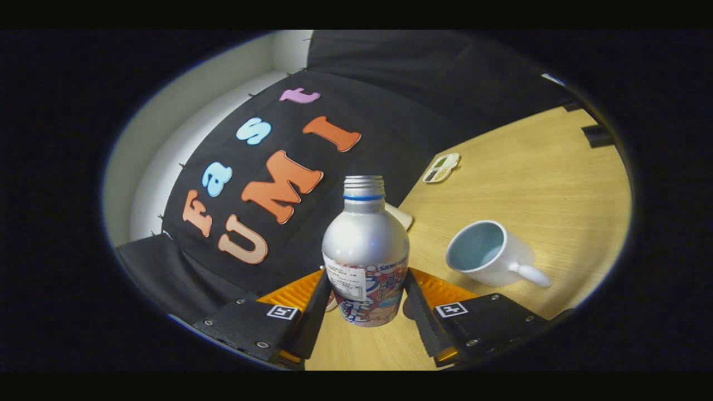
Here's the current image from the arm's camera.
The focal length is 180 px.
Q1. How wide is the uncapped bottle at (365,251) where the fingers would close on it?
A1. ~5.6 centimeters

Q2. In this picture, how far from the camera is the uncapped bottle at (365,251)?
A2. ~10.2 centimeters

